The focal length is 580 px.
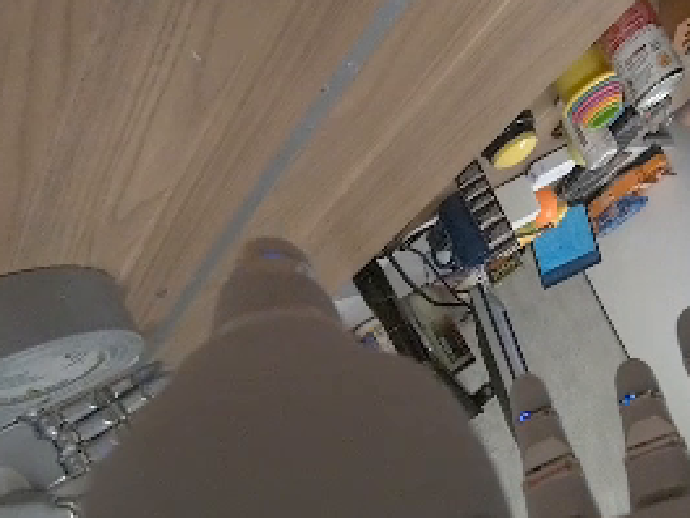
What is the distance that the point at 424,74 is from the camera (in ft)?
1.548

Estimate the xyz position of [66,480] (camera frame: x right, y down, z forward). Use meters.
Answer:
(-0.233, 0.183, 0.577)

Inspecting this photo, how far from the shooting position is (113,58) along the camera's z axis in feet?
1.112

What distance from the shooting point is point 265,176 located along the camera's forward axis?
1.647ft

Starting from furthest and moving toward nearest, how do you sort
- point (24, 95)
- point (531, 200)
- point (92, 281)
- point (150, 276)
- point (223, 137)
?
1. point (531, 200)
2. point (150, 276)
3. point (92, 281)
4. point (223, 137)
5. point (24, 95)

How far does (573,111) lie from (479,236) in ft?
0.802

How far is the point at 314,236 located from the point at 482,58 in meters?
0.255

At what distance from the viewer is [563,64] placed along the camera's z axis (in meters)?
0.562

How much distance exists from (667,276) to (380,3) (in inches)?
84.94

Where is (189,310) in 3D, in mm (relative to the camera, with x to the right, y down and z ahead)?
(-151, 54, 673)

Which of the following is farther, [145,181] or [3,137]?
[145,181]

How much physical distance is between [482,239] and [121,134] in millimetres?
590

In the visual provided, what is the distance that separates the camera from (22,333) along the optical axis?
0.453 meters

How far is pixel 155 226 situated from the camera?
1.624ft

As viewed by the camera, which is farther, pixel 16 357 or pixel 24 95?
pixel 16 357

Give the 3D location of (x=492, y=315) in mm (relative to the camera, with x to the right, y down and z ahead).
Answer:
(272, 94, 1046)

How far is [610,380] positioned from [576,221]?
2.322 feet

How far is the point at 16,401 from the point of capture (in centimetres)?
52.1

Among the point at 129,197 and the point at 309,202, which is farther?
the point at 309,202

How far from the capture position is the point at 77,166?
0.398 meters

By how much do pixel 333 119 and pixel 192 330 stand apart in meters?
0.361

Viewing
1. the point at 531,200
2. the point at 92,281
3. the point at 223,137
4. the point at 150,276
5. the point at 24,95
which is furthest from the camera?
the point at 531,200

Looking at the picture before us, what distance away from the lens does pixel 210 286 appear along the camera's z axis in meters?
0.650
